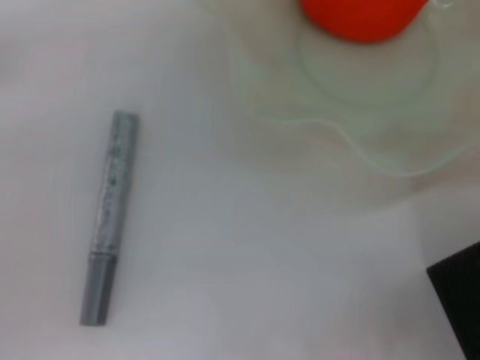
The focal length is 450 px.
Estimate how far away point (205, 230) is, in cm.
23.3
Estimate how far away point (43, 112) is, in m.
0.251
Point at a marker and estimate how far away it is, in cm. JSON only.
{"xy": [109, 216], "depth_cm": 22.3}
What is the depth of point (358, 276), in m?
0.230
